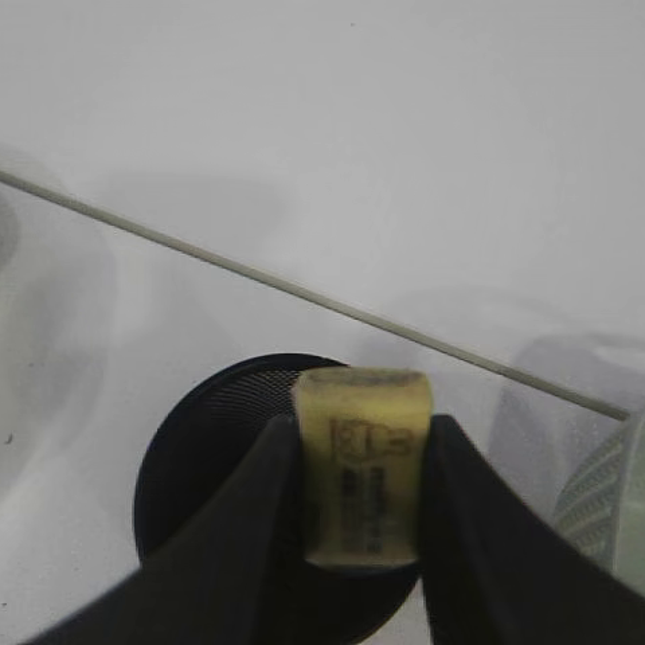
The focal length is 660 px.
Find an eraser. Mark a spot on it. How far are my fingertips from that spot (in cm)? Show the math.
Where the fingertips would meet: pixel (357, 434), depth ≈ 12.1 cm
Eraser: pixel (362, 462), depth ≈ 10.7 cm
Forward = object depth − fingertip depth = 10.7 − 12.1 = -1.4 cm
Right of the fingertips ≈ 0.1 cm
Down from the fingertips ≈ 0.2 cm
Straight-line distance = √(forward² + right² + down²) = √((-1.4)² + 0.1² + 0.2²) = 1.4 cm
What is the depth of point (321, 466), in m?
0.107
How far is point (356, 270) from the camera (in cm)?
34.3
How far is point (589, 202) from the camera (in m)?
0.392
